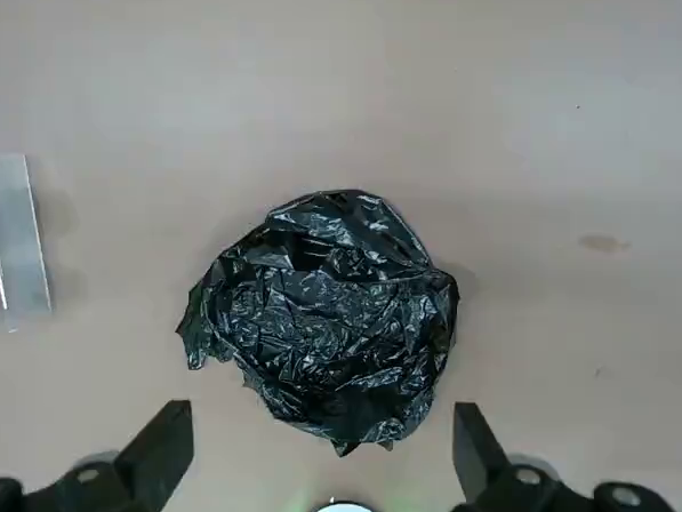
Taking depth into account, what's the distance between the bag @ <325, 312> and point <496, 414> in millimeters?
320 mm
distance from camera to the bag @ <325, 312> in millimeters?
641 mm
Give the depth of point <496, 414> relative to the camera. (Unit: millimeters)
687 mm
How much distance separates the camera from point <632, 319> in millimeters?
648 mm
